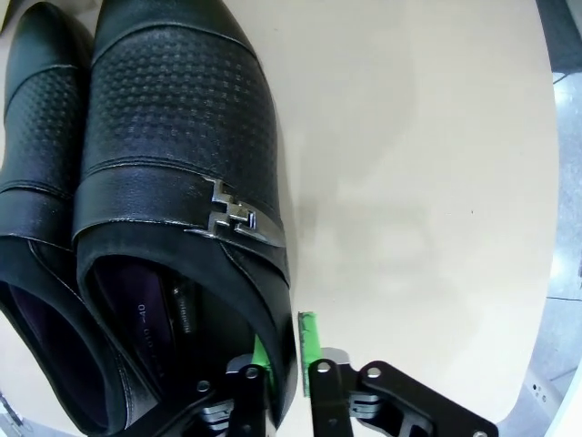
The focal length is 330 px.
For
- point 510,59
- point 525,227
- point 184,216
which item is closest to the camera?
point 184,216

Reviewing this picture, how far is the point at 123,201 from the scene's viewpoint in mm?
101

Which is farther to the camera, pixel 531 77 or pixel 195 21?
pixel 531 77

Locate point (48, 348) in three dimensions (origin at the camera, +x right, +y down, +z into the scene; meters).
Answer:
(-0.131, 0.064, 0.137)

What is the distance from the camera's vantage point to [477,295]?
0.202 metres

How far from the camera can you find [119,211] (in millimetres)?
99

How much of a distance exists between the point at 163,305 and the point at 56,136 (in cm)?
9.6

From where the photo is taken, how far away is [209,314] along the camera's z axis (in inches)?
5.35

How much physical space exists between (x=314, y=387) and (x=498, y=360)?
0.215 m

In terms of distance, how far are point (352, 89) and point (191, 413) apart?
0.170m

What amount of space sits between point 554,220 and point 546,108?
0.080 metres

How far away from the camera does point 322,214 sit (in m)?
0.191

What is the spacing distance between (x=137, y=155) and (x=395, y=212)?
0.143 meters

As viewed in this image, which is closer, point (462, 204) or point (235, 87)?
point (235, 87)

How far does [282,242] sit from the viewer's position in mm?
126

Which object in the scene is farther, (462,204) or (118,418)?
(462,204)

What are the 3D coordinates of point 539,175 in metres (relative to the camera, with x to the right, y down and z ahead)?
(0.170, -0.037, 0.178)

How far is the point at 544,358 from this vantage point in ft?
3.928

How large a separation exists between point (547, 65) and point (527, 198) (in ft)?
0.320

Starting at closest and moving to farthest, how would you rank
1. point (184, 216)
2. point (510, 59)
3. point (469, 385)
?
point (184, 216)
point (510, 59)
point (469, 385)

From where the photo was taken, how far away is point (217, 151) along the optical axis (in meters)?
0.122

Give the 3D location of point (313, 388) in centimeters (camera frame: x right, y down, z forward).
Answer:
(0.7, 4.7, 9.1)

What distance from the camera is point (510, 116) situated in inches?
6.68
